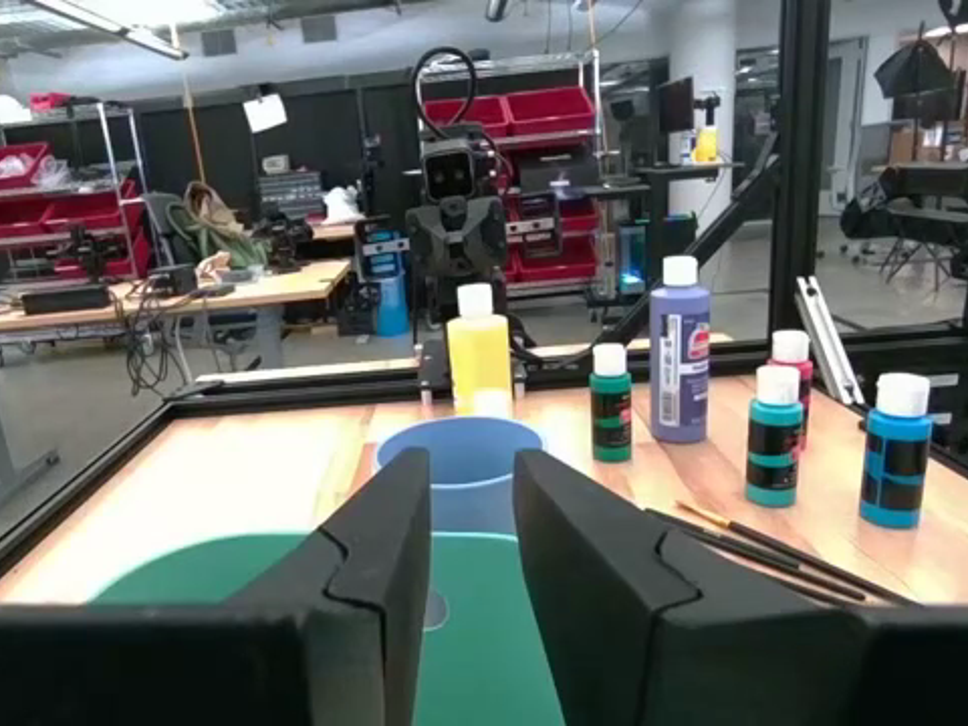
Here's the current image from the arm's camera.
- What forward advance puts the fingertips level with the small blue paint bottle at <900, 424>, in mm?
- ~290 millimetres
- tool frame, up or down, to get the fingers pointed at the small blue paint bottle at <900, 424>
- down
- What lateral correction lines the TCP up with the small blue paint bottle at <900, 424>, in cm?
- right by 30.7 centimetres
